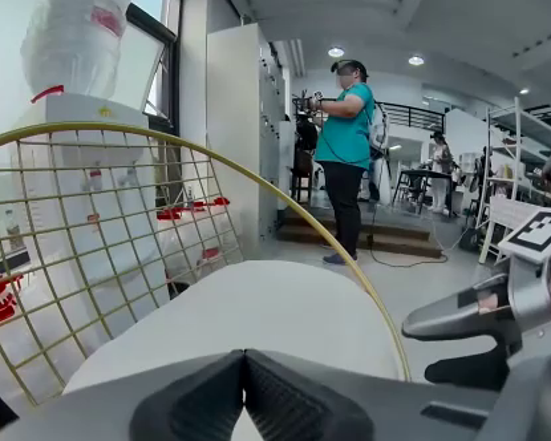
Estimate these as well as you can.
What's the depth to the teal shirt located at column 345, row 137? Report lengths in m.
The camera is 1.430 meters from the teal shirt located at column 345, row 137.

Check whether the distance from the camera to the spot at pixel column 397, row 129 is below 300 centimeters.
No.

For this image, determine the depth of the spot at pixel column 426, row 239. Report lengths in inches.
Maybe 83.4 inches.

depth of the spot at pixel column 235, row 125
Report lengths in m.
About 1.388 meters.

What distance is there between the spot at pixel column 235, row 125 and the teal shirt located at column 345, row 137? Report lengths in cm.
Estimated: 79.1 centimeters.

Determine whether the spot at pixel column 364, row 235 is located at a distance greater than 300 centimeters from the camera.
No.

